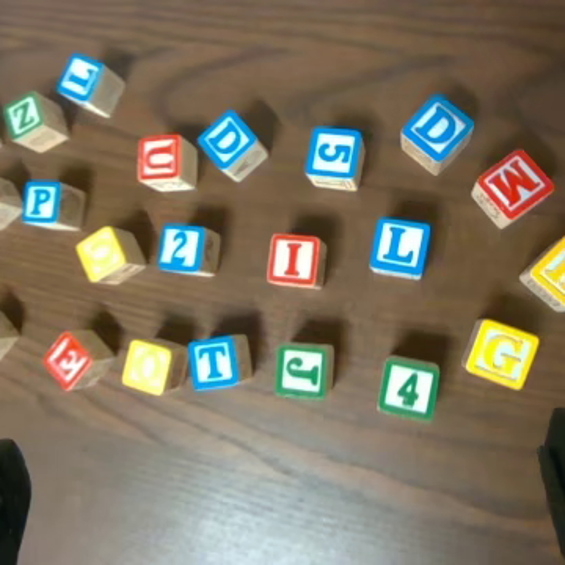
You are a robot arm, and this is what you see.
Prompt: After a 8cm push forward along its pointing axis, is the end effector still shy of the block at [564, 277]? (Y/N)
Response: Y

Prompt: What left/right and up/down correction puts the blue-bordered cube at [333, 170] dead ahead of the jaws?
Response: right: 3.8cm, up: 0.4cm

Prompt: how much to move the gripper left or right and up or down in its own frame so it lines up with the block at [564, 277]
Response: right: 15.6cm, down: 3.9cm

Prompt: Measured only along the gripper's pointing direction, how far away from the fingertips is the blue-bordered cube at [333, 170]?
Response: ~23.5cm

